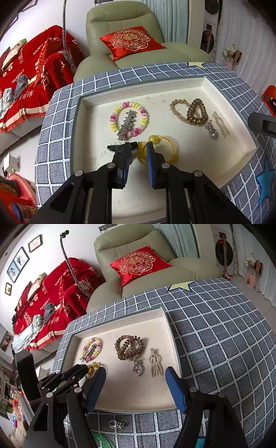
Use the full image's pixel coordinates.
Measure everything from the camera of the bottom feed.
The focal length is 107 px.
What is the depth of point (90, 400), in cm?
7.0
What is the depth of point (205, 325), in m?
0.200
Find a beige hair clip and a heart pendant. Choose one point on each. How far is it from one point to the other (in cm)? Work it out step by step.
Beige hair clip: pixel (156, 363), depth ≈ 19.2 cm
Heart pendant: pixel (137, 369), depth ≈ 19.7 cm
Gap across the image ≈ 3.7 cm
Depth gap = 19.7 − 19.2 = 0.5 cm
Straight-line distance = √(gap across the image² + depth gap²) = √(3.7² + 0.5²) = 3.7 cm
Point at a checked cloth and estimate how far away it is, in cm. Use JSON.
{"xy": [224, 344], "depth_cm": 15.9}
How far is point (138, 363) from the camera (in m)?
0.203
